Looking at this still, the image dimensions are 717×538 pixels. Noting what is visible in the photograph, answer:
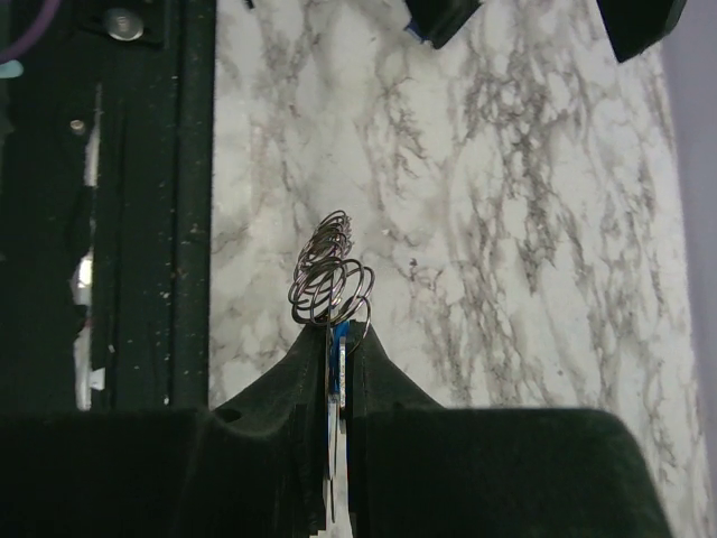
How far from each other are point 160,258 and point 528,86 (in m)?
0.502

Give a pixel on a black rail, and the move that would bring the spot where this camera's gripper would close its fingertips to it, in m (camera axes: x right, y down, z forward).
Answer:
(134, 224), offset (-0.187, -0.060, 0.222)

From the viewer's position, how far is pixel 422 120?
50.4 cm

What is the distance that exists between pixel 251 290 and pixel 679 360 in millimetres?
634

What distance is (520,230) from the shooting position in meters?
0.546

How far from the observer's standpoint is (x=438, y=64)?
1.714 feet

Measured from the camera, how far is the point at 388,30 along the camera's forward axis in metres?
0.499

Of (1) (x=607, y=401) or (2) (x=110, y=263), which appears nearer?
(2) (x=110, y=263)

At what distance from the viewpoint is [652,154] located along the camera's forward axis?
0.677 metres

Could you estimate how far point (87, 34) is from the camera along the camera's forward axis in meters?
0.369

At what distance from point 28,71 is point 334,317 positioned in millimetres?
377

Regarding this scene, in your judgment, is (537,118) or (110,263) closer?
(110,263)

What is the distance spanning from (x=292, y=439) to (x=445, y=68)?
54.6cm

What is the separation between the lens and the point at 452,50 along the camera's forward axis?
1.752 ft

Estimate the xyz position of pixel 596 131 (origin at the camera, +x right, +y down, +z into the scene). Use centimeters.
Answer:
(33.8, -20.2, 62.7)

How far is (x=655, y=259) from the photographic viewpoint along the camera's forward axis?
0.649 m

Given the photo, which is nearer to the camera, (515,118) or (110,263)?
(110,263)

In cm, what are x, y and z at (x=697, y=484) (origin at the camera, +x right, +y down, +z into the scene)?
(48.8, 30.9, 63.1)
